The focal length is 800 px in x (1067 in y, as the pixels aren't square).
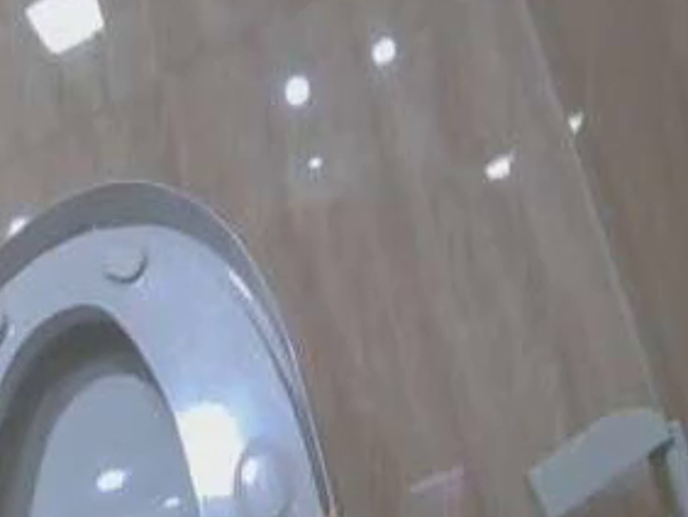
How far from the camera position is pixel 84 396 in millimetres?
582

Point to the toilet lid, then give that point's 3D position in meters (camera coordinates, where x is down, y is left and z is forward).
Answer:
(3, 401), at (0.080, 0.258, 0.572)

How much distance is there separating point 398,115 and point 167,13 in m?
0.298

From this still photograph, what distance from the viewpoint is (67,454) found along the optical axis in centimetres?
57.1

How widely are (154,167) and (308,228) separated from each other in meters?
0.193

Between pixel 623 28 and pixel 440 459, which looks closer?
pixel 623 28

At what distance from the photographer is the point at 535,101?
0.876m

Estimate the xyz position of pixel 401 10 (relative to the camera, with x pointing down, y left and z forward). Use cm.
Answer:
(-20.0, -5.8, 92.1)

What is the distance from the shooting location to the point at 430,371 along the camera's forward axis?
0.818 m

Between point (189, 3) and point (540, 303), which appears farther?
point (189, 3)

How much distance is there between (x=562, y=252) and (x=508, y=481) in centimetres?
18.0

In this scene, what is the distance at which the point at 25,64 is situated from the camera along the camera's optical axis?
0.975 meters

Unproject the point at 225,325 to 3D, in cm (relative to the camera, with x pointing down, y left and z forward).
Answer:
(3.4, 8.0, 53.1)

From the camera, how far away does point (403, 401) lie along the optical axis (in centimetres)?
81.3

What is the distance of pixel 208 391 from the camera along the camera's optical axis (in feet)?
1.673

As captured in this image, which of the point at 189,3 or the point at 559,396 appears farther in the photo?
the point at 189,3

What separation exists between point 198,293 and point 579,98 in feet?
1.371

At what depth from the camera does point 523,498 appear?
774 millimetres
